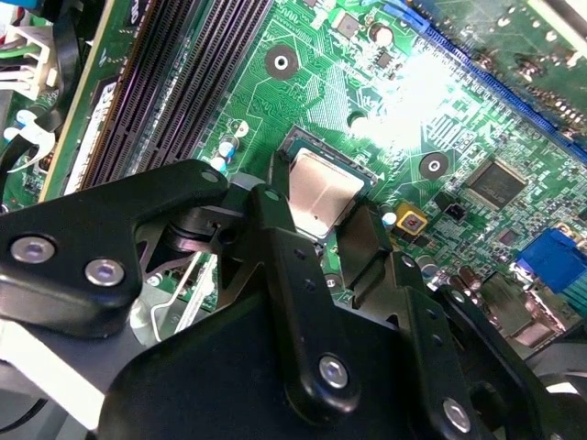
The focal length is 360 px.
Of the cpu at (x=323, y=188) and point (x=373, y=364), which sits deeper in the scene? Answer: The cpu at (x=323, y=188)
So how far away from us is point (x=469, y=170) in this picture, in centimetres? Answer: Approx. 15.1 cm
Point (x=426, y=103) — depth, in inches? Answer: Approx. 5.4 in
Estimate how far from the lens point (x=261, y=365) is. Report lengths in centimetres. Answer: Approx. 6.6 cm
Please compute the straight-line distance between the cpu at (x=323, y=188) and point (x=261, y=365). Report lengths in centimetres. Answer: Approx. 9.4 cm
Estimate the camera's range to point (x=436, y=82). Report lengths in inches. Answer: Approx. 5.2 in
